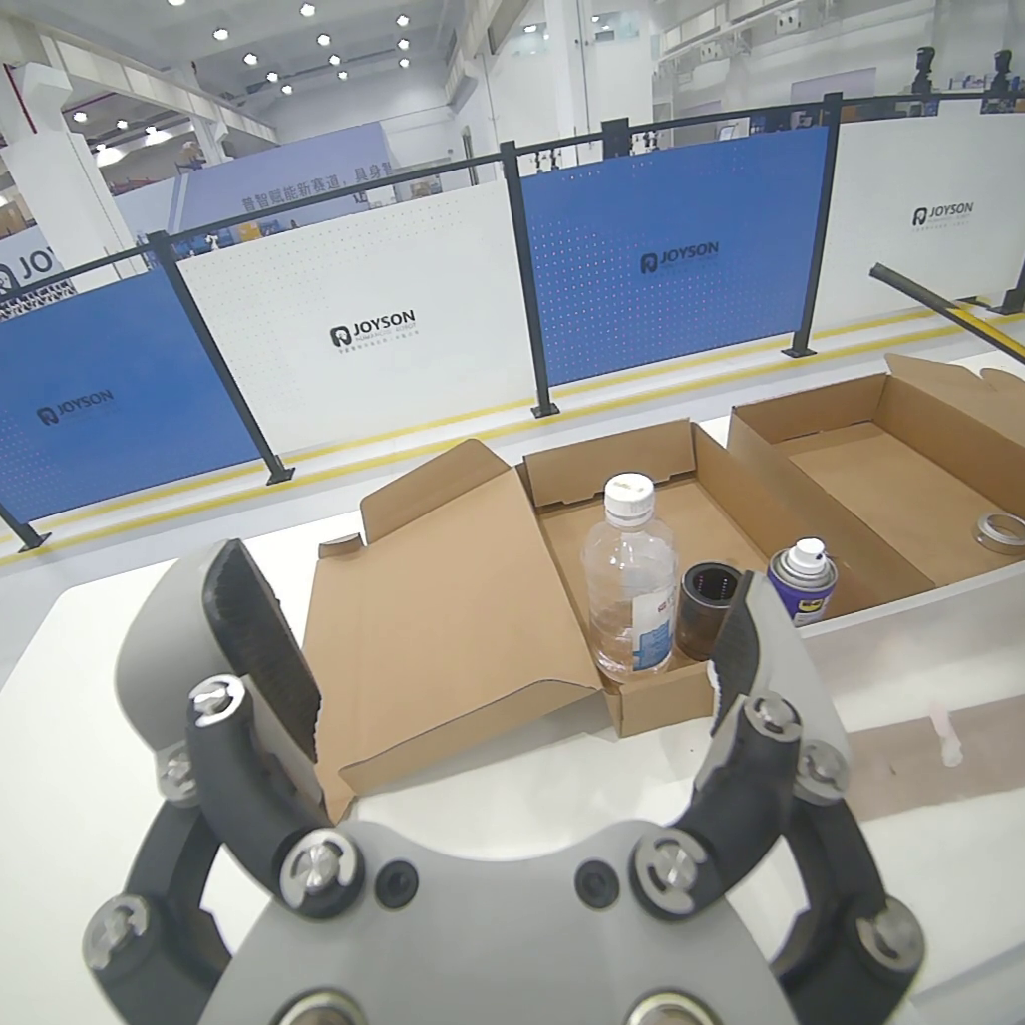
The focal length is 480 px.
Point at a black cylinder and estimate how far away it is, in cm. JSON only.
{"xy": [705, 622], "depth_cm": 36.6}
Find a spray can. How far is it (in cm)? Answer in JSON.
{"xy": [802, 582], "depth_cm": 32.3}
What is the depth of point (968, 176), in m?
2.083
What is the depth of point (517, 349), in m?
2.382
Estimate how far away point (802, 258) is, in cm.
227.6
